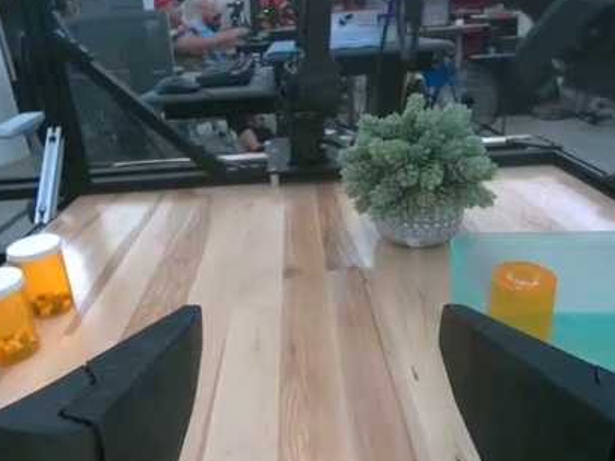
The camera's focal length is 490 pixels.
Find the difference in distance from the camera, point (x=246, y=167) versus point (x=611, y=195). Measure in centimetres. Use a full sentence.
The distance from the camera to point (x=246, y=167) exceeds that to point (x=611, y=195) by 11.8 centimetres.
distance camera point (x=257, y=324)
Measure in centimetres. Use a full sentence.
Relative to the camera, point (x=257, y=324) sits at a depth of 40.8 centimetres.
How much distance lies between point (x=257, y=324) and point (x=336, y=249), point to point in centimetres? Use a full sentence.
As the crow flies, point (x=257, y=324) to point (x=336, y=249) is 15.6 centimetres.
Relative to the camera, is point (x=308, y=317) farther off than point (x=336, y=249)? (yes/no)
no
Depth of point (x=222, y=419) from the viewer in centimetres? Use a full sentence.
From the viewpoint of this photo, point (x=222, y=419) is 31.0 centimetres away.
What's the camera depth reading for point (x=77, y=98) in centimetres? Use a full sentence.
Point (x=77, y=98) has a depth from the camera of 73.7 centimetres.
